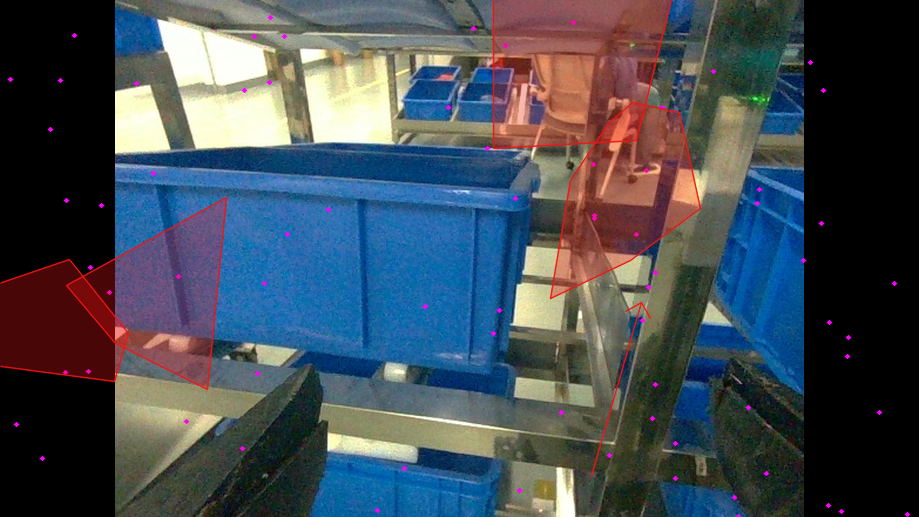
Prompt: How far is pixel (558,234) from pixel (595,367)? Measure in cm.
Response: 53.0

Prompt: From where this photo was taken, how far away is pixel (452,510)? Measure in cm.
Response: 65.1

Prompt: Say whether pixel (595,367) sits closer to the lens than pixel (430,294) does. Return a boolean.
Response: false

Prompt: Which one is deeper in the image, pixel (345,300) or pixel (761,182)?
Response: pixel (761,182)

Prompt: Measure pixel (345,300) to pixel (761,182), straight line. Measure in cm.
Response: 46.4

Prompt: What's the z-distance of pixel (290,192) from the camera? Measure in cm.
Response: 41.0

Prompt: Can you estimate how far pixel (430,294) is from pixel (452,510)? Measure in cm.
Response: 39.5

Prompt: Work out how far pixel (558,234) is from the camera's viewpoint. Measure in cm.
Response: 105.2

